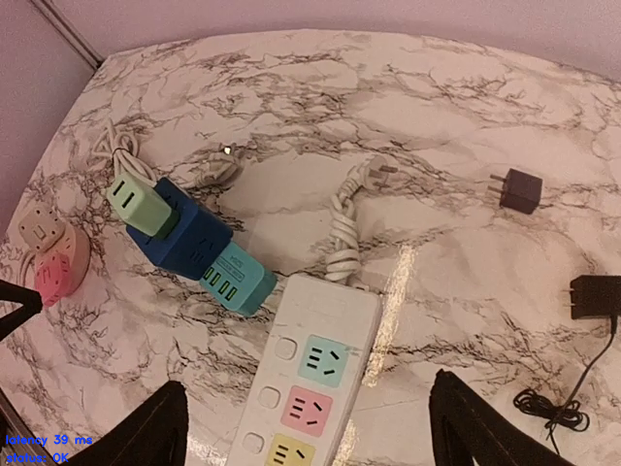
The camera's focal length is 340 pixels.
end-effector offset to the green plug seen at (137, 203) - 11.2 cm to the left, 1.3 cm up, 13.3 cm forward
